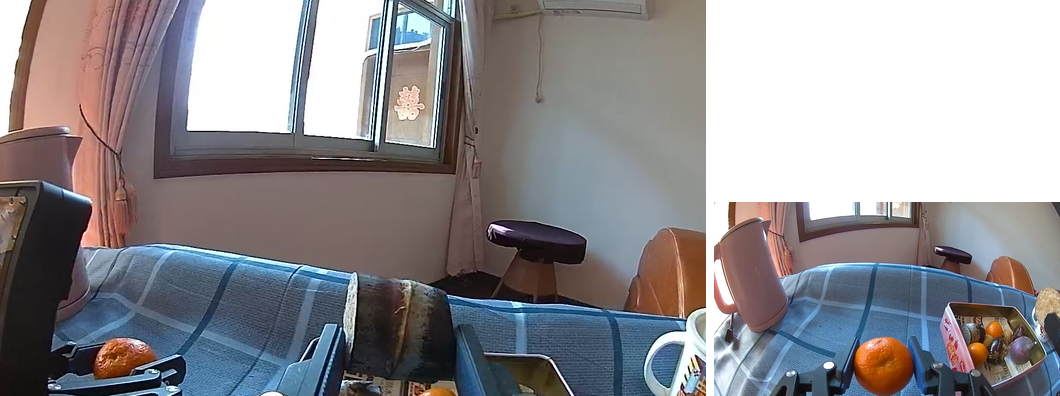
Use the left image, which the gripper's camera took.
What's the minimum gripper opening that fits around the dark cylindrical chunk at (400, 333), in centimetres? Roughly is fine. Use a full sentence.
From the image, the width of the dark cylindrical chunk at (400, 333) is estimated at 3 centimetres.
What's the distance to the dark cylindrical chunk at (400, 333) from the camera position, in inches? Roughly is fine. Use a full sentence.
The dark cylindrical chunk at (400, 333) has a depth from the camera of 4 inches.
